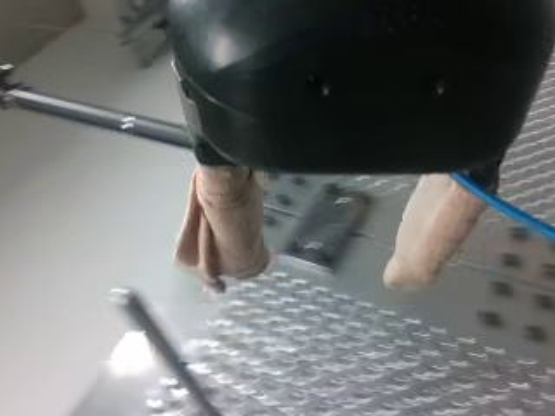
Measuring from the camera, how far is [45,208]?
5.626 feet

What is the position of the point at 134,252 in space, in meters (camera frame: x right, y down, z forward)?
(-0.400, 0.125, 1.499)

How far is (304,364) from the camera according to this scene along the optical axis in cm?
38.3

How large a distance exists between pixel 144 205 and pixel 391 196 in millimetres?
1251

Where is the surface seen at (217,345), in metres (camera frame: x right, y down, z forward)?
(-0.047, 0.107, 0.410)

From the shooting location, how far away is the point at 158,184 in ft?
5.547

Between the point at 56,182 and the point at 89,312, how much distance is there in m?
0.614

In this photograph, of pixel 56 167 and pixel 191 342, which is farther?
pixel 56 167

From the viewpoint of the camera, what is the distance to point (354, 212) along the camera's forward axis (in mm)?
480

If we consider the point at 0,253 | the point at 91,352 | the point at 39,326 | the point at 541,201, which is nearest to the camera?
the point at 541,201

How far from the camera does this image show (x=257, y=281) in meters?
0.448

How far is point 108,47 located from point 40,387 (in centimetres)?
165.7

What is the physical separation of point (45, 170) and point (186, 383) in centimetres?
174.2

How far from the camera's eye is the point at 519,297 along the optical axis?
385 millimetres

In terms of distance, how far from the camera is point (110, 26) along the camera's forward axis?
2.489m

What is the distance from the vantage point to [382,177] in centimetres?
51.2

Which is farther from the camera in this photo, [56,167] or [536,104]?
[56,167]

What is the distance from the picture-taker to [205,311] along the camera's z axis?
0.437 metres

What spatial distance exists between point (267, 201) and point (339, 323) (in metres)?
0.160

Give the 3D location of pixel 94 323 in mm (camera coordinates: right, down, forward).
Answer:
(-460, 291, 1348)

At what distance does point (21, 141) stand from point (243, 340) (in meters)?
1.918

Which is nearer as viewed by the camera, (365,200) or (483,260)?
(483,260)

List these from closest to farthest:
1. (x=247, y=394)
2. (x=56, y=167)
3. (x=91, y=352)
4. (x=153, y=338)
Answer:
(x=153, y=338)
(x=247, y=394)
(x=91, y=352)
(x=56, y=167)
